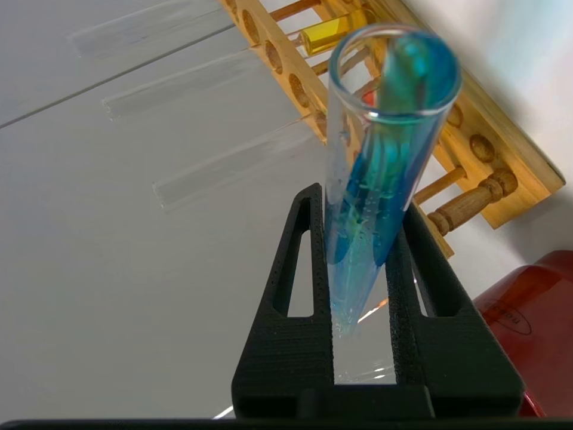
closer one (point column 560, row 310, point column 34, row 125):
Point column 560, row 310.
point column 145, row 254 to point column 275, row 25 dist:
28.9 cm.
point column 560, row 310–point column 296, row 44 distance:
21.6 cm.
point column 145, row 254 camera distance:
42.9 cm.
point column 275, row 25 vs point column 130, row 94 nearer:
Point column 275, row 25.
